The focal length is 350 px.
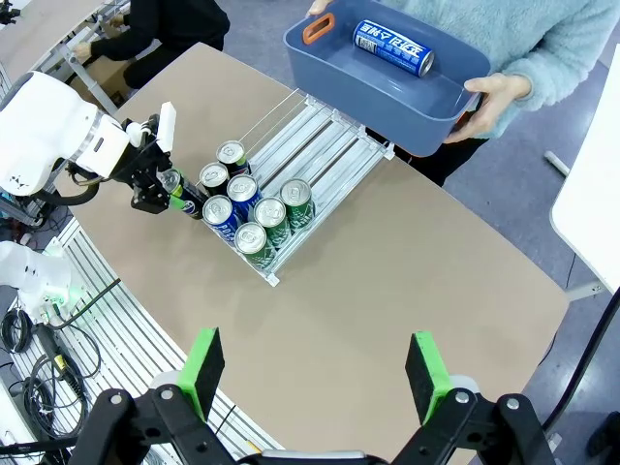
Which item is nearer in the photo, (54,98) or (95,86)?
(54,98)

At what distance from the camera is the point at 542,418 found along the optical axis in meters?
1.28

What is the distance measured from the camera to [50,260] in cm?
76.5

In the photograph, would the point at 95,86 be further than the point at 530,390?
Yes

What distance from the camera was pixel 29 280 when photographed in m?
0.68

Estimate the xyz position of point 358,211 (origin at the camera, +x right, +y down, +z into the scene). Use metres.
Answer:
(0.098, -0.058, 0.689)

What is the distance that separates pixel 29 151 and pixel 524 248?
6.204 feet

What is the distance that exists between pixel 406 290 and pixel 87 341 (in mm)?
812

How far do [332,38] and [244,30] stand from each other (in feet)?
6.12

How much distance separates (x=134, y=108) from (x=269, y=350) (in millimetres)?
728

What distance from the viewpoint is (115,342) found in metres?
0.78

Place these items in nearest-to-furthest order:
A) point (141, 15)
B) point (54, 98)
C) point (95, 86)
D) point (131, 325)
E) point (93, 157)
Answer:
1. point (54, 98)
2. point (93, 157)
3. point (131, 325)
4. point (141, 15)
5. point (95, 86)

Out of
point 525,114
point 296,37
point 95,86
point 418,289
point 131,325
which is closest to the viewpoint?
point 296,37

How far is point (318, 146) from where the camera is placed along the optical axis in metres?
0.74

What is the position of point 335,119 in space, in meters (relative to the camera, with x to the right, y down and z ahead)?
(0.059, -0.274, 0.753)

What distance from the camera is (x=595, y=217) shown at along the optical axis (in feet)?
2.13

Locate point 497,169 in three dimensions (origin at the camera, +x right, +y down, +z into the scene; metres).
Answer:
(1.011, -0.387, 1.663)

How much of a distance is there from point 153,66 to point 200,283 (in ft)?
4.33

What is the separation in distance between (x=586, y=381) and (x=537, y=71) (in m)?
1.72

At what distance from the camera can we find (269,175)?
2.375 feet

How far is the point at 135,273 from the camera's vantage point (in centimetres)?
68.5

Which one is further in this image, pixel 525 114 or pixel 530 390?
pixel 525 114

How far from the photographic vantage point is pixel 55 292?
76.2cm
